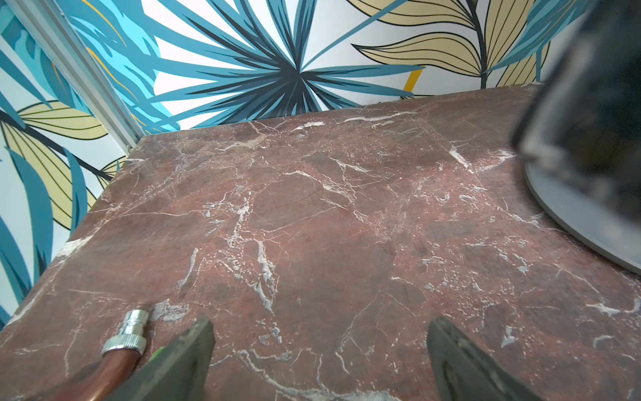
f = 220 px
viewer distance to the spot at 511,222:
0.221 m
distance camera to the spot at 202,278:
0.206 m
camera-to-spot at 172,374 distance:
0.070 m
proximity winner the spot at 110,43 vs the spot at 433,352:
the spot at 433,352
